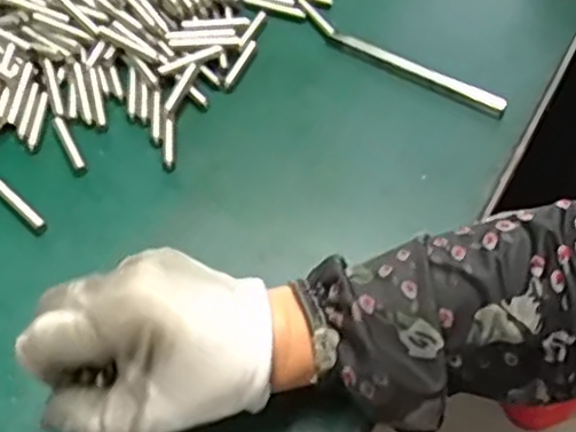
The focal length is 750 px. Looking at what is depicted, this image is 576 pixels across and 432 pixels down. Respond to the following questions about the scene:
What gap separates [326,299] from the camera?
0.335 metres

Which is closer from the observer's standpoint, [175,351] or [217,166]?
[175,351]

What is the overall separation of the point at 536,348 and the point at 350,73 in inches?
10.24

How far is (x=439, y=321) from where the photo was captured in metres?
0.329

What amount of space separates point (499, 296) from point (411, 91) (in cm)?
22.6

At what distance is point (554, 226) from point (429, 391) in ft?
0.302

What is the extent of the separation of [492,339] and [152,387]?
150mm

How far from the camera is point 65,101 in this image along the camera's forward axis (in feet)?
1.625

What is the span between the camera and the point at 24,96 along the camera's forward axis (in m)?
0.492

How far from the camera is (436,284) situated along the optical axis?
0.334 m

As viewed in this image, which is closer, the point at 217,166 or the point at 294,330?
the point at 294,330

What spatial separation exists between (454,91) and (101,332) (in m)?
0.317

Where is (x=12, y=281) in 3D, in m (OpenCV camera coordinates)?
(-0.150, 0.036, 0.412)

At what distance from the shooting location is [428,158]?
47.4 centimetres

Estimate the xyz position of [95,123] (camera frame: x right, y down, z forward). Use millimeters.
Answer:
(-124, -60, 488)

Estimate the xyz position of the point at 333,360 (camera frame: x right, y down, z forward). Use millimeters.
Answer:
(20, 63, 325)

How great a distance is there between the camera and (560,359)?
0.338 metres

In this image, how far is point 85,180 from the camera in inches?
18.04

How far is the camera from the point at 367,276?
0.345 meters

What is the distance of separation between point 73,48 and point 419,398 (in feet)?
1.127
